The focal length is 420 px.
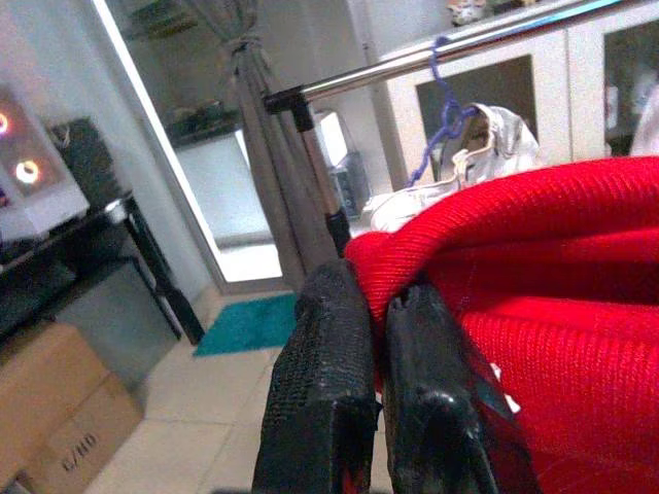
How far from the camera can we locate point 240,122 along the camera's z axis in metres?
1.302

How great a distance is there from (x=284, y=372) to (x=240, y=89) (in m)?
1.305

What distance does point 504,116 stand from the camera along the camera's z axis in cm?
47.5

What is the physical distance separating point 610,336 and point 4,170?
4.508ft

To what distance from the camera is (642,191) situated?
6.8cm

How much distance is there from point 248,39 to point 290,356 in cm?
130.3

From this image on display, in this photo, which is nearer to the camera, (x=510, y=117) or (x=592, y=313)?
(x=592, y=313)

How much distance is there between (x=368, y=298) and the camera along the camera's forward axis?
7.5cm

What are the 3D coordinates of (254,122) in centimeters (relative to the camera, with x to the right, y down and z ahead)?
(-23.9, -37.8, 127.6)

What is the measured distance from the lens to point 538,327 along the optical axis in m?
0.078

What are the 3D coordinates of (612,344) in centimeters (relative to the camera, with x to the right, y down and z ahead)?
(4.7, 1.6, 6.9)

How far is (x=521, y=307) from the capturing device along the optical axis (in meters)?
0.083

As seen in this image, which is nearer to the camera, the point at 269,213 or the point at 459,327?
the point at 459,327

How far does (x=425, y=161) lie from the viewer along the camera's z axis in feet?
1.708

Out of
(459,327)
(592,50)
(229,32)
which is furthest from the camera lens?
(229,32)

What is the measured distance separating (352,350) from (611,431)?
0.149ft

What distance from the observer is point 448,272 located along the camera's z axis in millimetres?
87

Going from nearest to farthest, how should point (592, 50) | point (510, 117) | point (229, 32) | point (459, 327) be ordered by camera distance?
point (459, 327), point (510, 117), point (592, 50), point (229, 32)

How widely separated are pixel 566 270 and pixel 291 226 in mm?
1362

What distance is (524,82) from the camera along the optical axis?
0.863 metres

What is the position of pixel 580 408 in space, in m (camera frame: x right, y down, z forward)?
(0.042, 0.027, 0.070)

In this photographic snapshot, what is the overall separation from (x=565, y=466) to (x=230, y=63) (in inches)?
52.80

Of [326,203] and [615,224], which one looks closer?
[615,224]
